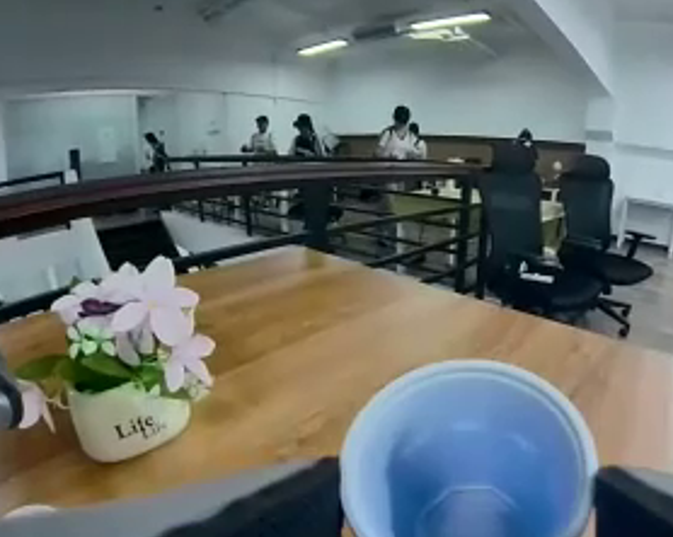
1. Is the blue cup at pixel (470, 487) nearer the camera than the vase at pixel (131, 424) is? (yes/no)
yes
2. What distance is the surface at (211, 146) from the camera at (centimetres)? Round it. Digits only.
623
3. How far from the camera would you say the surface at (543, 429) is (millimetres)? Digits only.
87
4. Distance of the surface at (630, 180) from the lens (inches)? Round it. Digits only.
154
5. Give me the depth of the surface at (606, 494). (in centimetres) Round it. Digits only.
6
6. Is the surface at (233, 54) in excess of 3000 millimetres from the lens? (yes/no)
yes
